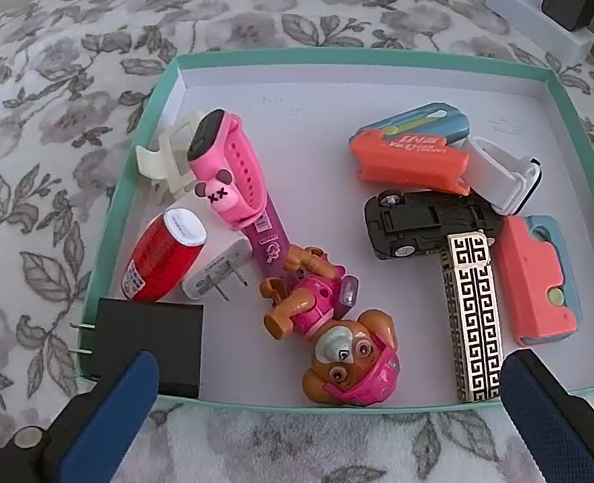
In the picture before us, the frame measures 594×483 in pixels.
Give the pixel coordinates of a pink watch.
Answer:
(228,166)

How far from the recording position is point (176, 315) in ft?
0.593

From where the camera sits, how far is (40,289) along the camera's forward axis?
0.756 feet

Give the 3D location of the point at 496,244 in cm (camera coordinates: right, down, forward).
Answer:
(10.9, 0.2, 20.8)

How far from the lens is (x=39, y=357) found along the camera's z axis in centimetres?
20.9

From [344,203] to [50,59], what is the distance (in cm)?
35.4

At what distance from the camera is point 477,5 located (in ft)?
1.151

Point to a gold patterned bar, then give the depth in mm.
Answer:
(476, 314), 175 mm

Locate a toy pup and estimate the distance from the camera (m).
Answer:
[339, 334], 0.168 m

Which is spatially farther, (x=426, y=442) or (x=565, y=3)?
(x=565, y=3)

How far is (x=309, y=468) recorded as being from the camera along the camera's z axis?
0.575ft

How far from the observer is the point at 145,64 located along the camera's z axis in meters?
0.328

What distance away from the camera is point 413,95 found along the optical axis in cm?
28.2

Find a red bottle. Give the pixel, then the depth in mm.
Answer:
(161, 253), 174 mm

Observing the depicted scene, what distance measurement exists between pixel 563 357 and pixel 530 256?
61mm

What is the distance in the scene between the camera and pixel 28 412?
0.192 metres

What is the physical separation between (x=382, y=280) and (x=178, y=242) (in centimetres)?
10.8

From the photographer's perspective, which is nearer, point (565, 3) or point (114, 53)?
point (565, 3)

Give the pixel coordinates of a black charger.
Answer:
(149, 347)

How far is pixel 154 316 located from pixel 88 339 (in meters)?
0.040

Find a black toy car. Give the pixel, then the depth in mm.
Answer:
(426, 223), 200 mm

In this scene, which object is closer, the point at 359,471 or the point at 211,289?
the point at 359,471

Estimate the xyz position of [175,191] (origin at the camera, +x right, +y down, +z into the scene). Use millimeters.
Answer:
(-69, -28, 225)
